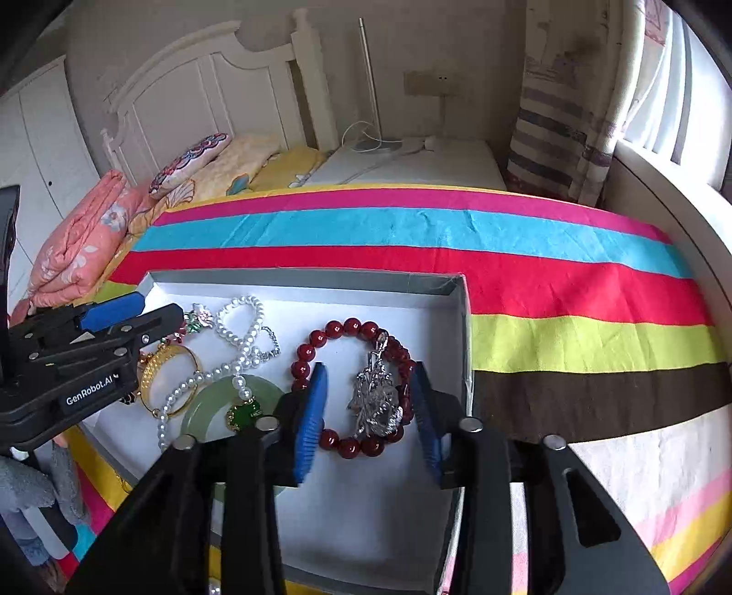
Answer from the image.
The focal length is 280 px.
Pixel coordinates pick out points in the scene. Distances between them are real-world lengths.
distance between pixel (570, 129) and pixel (172, 174): 1.141 meters
deeper of pixel (596, 325) and pixel (397, 441): Pixel (596, 325)
pixel (281, 535) depth from viewpoint: 0.103 meters
